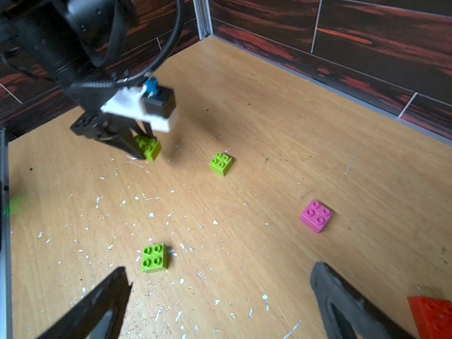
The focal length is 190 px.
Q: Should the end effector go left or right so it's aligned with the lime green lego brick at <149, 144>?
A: left
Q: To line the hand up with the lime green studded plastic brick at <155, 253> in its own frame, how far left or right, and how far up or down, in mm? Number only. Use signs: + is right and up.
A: [-91, -150]
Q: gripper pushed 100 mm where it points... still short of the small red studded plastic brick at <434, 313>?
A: Nope
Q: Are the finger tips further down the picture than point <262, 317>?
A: Nope
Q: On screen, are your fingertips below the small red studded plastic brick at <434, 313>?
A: Nope
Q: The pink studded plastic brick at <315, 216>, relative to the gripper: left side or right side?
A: right
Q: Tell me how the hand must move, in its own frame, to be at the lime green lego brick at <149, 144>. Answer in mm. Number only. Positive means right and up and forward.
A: [-118, -33, +254]
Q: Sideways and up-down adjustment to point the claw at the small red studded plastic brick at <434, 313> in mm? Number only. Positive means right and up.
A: [+233, -136]
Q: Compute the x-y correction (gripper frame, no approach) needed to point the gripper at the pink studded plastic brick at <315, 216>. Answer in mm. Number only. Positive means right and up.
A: [+143, -99]
